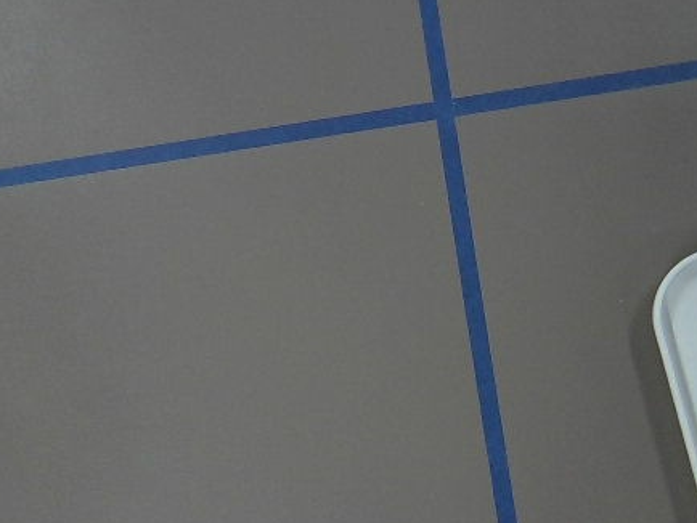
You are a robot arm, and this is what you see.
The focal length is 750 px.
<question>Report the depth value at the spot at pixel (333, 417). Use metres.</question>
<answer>0.394 m</answer>
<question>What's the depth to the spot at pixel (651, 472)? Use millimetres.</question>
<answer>374 mm</answer>
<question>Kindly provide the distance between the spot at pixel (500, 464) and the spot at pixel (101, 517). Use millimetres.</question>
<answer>213 mm</answer>
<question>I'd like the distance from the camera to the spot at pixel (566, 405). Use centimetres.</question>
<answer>38.2 cm</answer>
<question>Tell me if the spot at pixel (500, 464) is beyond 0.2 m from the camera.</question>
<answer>yes</answer>
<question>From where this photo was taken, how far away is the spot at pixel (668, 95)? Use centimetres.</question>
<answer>39.0 cm</answer>
